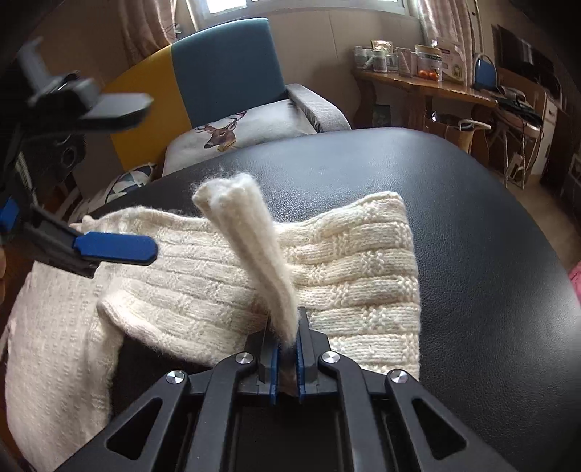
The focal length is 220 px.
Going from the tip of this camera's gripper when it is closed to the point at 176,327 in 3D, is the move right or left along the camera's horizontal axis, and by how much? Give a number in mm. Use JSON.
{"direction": "left", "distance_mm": 79}

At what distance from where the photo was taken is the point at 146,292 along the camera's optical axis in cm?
16.6

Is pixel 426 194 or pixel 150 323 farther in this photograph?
pixel 426 194

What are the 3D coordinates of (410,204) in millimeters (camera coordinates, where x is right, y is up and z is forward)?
(118, 47, 185)

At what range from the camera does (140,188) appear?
0.34 metres

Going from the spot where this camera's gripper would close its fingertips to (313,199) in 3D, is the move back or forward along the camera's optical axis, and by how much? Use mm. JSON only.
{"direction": "forward", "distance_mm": 82}

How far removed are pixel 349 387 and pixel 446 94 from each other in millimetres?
875

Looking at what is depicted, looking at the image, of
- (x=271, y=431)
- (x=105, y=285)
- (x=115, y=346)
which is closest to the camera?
(x=271, y=431)

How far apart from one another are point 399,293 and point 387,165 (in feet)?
0.62

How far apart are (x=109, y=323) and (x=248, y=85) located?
2.741 feet

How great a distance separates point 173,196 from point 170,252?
129 mm

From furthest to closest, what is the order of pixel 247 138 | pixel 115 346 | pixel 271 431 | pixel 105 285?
pixel 247 138
pixel 105 285
pixel 115 346
pixel 271 431

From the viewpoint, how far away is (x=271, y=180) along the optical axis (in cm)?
24.7

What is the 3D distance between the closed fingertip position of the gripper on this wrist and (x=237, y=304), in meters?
0.04

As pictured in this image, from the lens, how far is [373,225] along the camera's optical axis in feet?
0.40

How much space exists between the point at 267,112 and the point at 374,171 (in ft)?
1.75

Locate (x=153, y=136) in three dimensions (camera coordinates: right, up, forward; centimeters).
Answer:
(-53.3, 47.3, 69.7)

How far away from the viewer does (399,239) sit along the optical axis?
0.363 ft

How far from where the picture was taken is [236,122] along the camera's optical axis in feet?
1.95

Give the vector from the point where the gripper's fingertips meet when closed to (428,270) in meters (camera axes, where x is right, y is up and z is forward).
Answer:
(0.105, 0.024, 0.012)

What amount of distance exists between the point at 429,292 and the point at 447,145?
27.5 cm

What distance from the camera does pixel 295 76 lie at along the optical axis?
2.700 feet

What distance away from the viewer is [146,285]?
0.17 meters

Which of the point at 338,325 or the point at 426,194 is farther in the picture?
the point at 426,194

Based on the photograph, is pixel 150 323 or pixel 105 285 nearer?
pixel 150 323

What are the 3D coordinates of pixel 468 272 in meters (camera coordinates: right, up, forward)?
(0.142, -0.015, 0.130)

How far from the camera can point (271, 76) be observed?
24.60 inches
